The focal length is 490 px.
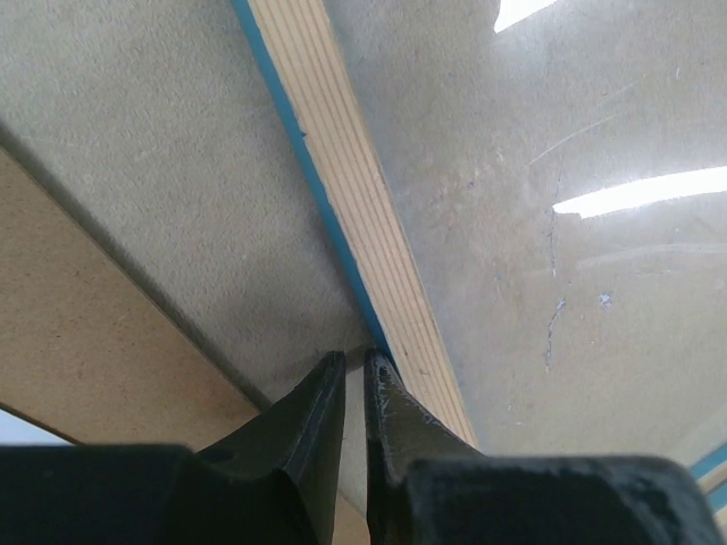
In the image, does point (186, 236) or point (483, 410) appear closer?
point (186, 236)

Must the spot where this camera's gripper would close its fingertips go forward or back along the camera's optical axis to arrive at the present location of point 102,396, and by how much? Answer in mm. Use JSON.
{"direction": "back", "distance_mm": 21}

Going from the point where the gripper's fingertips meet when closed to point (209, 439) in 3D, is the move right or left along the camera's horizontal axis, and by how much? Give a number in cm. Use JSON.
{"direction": "left", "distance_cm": 4.2}

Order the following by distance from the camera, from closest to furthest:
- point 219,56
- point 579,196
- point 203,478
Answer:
point 203,478, point 219,56, point 579,196

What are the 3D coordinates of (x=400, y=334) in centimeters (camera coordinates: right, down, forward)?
(1.1, 1.8, 14.2)

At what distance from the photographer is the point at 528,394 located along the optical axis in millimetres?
183

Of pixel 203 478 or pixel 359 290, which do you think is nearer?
pixel 203 478

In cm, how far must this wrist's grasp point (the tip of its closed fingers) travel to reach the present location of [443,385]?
3.1

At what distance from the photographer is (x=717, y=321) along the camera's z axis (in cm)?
20.7

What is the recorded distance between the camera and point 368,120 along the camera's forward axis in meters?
0.13

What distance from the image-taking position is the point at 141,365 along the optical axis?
12.7cm

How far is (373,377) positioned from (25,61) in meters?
0.10

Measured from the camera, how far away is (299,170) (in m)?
0.13

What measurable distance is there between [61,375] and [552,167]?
0.492ft

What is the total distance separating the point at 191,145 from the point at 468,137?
7.5 cm

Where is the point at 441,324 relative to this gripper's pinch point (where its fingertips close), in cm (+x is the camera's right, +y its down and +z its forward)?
(2.8, -1.0, 1.1)

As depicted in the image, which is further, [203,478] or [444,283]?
[444,283]

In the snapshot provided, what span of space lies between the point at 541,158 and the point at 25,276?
142 mm

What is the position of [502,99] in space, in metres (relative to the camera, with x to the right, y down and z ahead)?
(0.040, -0.050, 0.140)

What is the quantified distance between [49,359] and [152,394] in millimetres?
26

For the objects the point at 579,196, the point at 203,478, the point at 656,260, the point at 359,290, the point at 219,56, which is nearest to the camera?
the point at 203,478

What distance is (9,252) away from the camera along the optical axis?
4.30 inches

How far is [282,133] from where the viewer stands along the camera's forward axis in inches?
4.86

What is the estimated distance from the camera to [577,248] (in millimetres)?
167

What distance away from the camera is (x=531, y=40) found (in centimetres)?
13.7

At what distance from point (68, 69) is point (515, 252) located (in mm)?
130

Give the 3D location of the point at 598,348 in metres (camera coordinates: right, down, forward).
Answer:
(0.092, 0.030, 0.187)
